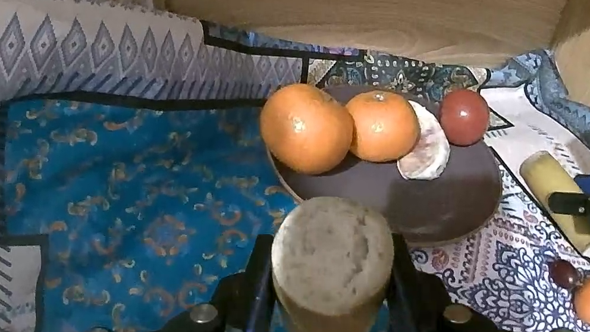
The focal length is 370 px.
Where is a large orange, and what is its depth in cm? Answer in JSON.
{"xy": [306, 128], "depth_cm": 23.0}
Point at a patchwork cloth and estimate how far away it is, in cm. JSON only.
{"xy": [91, 141], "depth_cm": 19.0}
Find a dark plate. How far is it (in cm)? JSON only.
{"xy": [445, 209], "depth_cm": 26.3}
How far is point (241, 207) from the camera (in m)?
0.24
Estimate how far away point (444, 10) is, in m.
0.38
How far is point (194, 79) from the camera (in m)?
0.23
